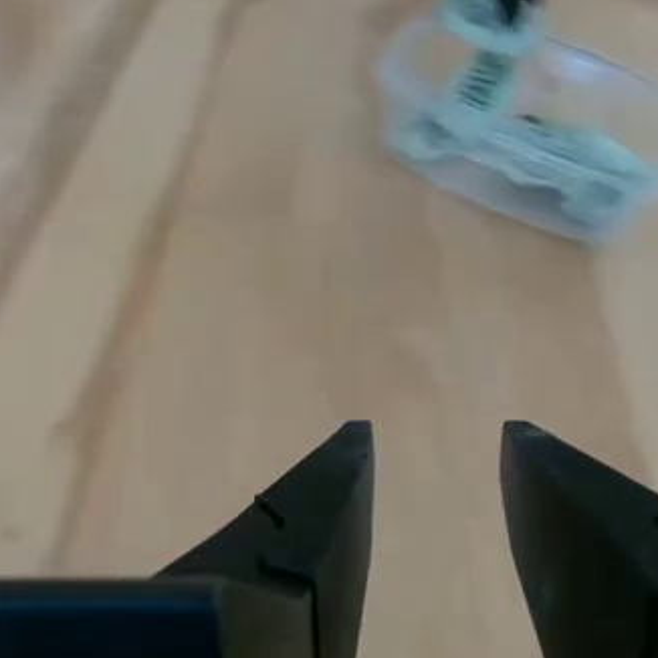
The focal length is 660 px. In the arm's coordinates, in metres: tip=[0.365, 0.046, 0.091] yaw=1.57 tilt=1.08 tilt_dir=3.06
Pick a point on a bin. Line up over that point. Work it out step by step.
Bin: at (610, 160)
Going straight down, the gripper lands at: (354, 630)
Offset right in the picture ≈ 0.105 m
Offset up in the picture ≈ 0.188 m
Picture right, in the arm's axes = (cos(yaw), sin(yaw)) = (cos(1.57), sin(1.57)) = (0.001, 1.000)
Picture up, in the arm's axes = (-sin(yaw), cos(yaw)) = (-1.000, 0.001)
Move = offset right × picture right + offset up × picture up = 0.105 × (0.001, 1.000) + 0.188 × (-1.000, 0.001) = (-0.188, 0.105) m
Goal = tip + move = (0.365, 0.046) + (-0.188, 0.105) = (0.177, 0.151) m
Length of the move = √((-0.188)² + 0.105²) = 0.215 m
Lined up before the move (within 0.02 m)? 0.215 ≥ 0.02, so no
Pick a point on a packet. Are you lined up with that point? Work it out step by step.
Packet: at (483, 55)
Going straight down, the gripper lands at: (354, 630)
Offset right in the picture ≈ 0.050 m
Offset up in the picture ≈ 0.238 m
Picture right, in the arm's axes = (cos(yaw), sin(yaw)) = (cos(1.57), sin(1.57)) = (0.001, 1.000)
Picture up, in the arm's axes = (-sin(yaw), cos(yaw)) = (-1.000, 0.001)
Move = offset right × picture right + offset up × picture up = 0.050 × (0.001, 1.000) + 0.238 × (-1.000, 0.001) = (-0.238, 0.050) m
Goal = tip + move = (0.365, 0.046) + (-0.238, 0.050) = (0.127, 0.096) m
Length of the move = √((-0.238)² + 0.050²) = 0.243 m
Lined up (within 0.02 m)? 0.243 ≥ 0.02, so no
